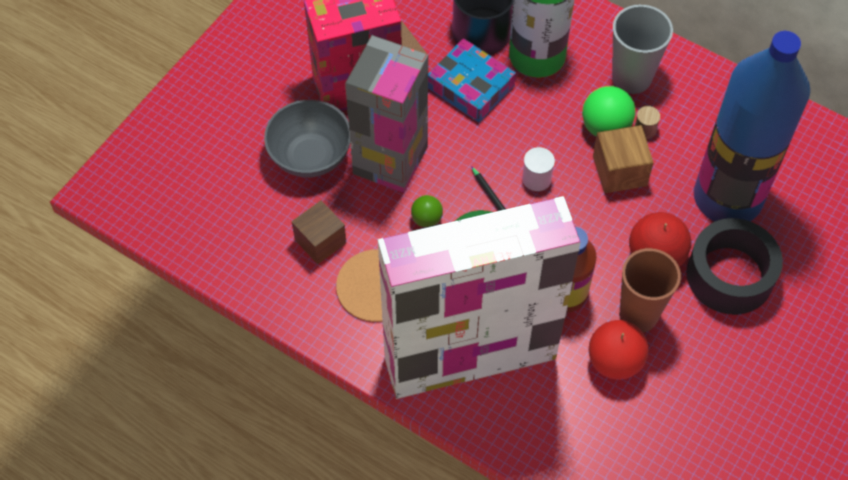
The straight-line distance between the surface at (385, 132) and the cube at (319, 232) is 0.14 m.
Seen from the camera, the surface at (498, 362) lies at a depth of 1.56 m.
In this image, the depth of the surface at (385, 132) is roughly 1.60 m.
